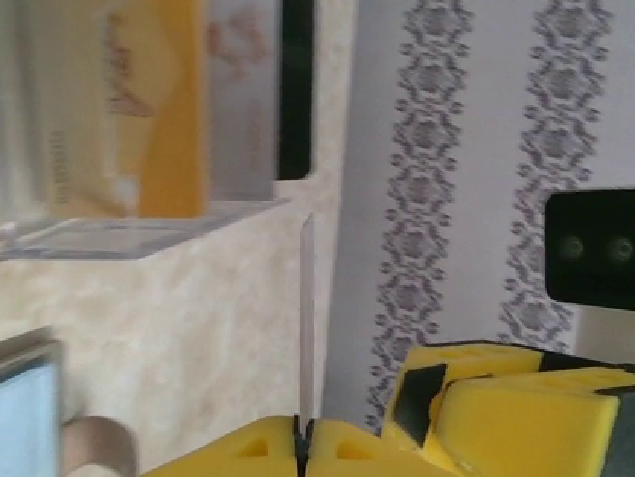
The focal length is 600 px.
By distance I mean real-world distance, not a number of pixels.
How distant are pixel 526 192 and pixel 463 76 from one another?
13.6 cm

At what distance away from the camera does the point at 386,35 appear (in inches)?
25.32

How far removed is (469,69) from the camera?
2.048 ft

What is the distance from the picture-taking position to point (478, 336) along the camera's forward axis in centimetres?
64.4

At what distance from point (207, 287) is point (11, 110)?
0.577 feet

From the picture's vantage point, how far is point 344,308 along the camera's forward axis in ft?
2.22

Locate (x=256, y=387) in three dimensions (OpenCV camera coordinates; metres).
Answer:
(-0.045, 0.111, 0.445)

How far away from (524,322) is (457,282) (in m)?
0.08

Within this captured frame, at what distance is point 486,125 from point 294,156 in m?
0.42

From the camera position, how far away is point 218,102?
211 millimetres

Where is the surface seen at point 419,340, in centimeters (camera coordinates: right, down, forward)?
(11.1, 11.1, 66.2)

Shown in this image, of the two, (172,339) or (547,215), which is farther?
(172,339)

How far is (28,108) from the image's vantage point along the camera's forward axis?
0.20 metres

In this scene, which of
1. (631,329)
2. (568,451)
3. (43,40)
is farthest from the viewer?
(631,329)

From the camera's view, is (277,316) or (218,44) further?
(277,316)

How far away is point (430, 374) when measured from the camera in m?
0.17

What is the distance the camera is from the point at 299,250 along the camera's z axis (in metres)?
0.50

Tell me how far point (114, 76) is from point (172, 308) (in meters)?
0.15

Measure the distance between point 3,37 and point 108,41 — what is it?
3.3 cm

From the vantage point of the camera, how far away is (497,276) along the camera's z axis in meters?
0.63

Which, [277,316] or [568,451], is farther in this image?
[277,316]

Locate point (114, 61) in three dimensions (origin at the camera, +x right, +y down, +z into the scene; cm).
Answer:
(-6.5, -5.7, 19.0)

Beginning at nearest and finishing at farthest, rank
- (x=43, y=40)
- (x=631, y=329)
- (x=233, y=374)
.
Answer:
(x=43, y=40) → (x=631, y=329) → (x=233, y=374)
